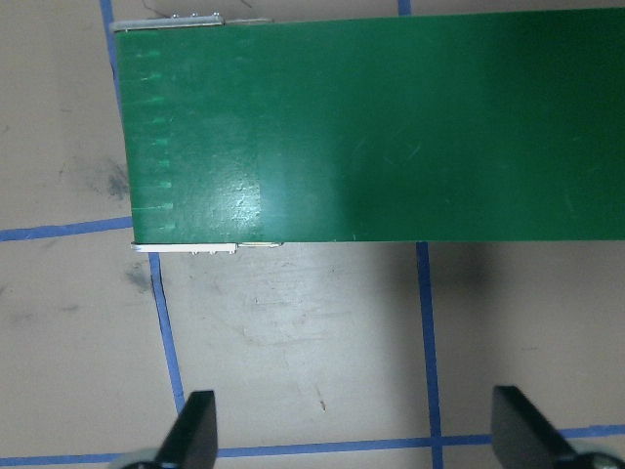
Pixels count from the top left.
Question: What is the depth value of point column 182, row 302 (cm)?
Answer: 42.1 cm

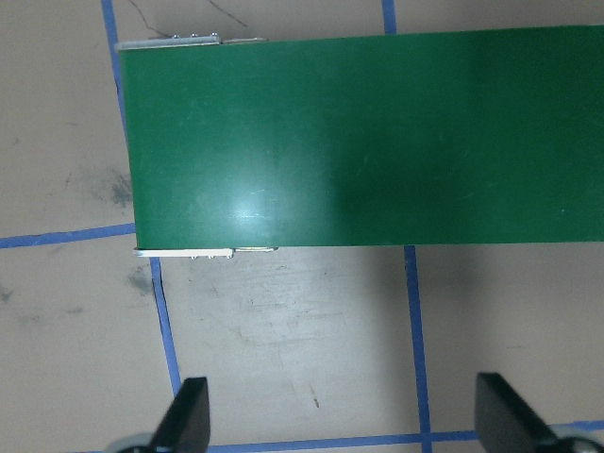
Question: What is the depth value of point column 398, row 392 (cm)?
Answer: 42.2 cm

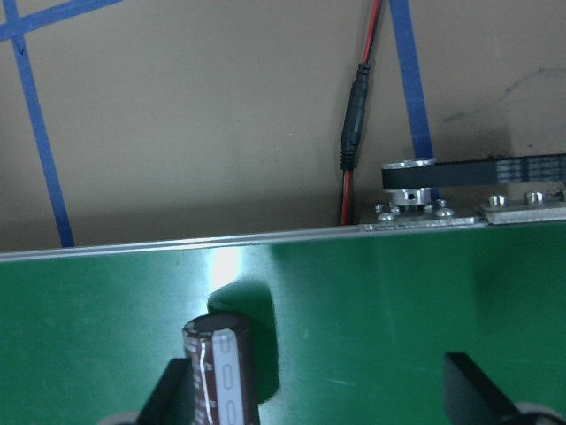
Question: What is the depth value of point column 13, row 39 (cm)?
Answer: 27.4 cm

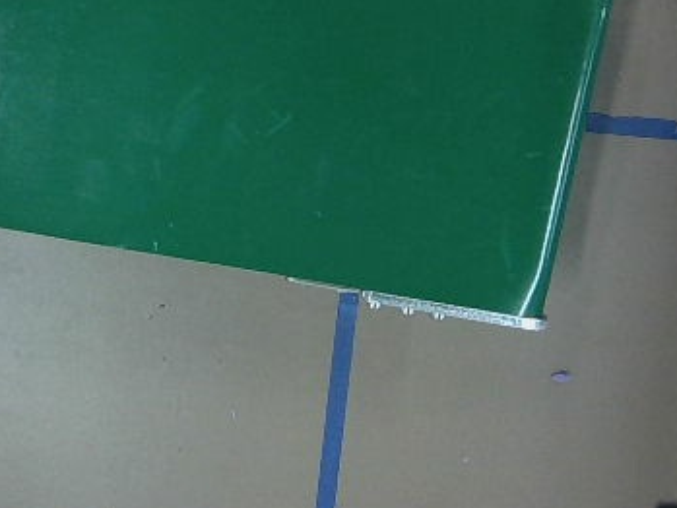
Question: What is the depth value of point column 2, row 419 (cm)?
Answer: 45.9 cm

